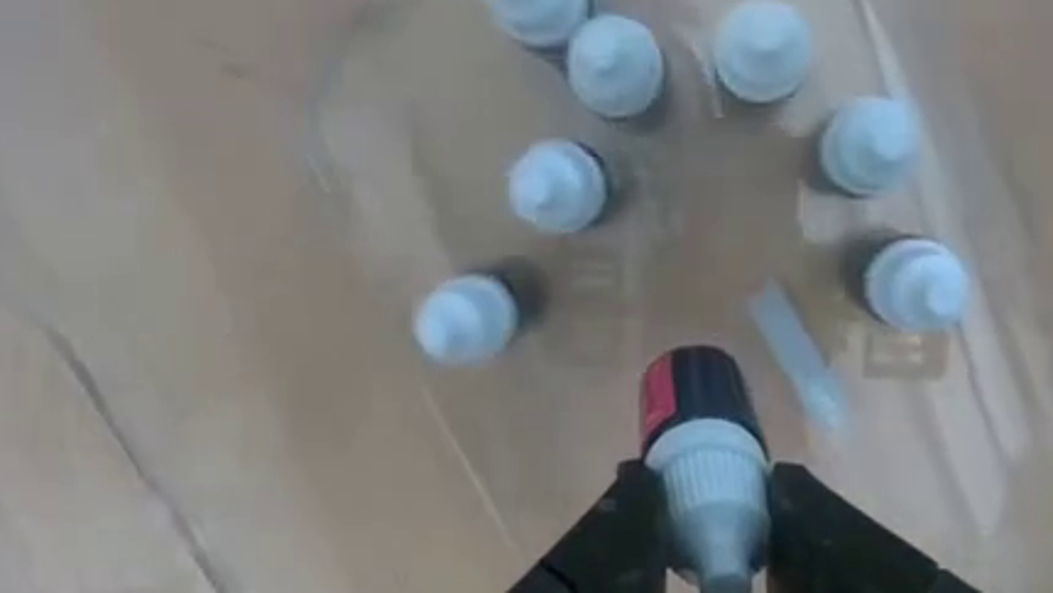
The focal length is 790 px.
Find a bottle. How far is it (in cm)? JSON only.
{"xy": [557, 177], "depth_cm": 14.9}
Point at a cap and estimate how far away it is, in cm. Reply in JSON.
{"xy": [615, 55], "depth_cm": 14.2}
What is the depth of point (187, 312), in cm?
21.0
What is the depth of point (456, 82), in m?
0.189
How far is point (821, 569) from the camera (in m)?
0.086
